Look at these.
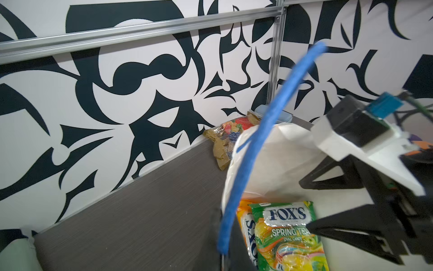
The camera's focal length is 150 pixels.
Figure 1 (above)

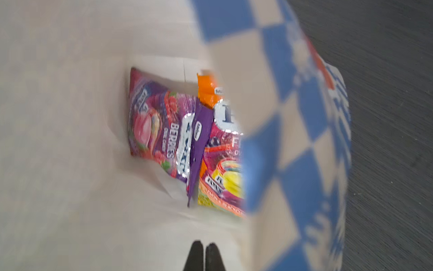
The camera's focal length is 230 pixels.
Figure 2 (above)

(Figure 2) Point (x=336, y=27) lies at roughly 37 centimetres from the camera.
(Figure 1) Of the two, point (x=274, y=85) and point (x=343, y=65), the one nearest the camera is point (x=343, y=65).
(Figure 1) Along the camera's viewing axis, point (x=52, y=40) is 30 centimetres out.
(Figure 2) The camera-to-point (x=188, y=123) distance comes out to 25 centimetres.
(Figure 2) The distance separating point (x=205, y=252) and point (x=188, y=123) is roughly 17 centimetres.
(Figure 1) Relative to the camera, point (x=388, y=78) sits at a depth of 50 centimetres.
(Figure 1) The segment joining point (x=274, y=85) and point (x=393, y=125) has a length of 77 centimetres.
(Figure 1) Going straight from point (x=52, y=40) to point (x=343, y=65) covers 86 centimetres.
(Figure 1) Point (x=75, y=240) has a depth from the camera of 40 centimetres.
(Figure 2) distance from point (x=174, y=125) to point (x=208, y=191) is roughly 8 centimetres
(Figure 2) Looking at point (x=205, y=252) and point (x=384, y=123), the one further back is point (x=384, y=123).
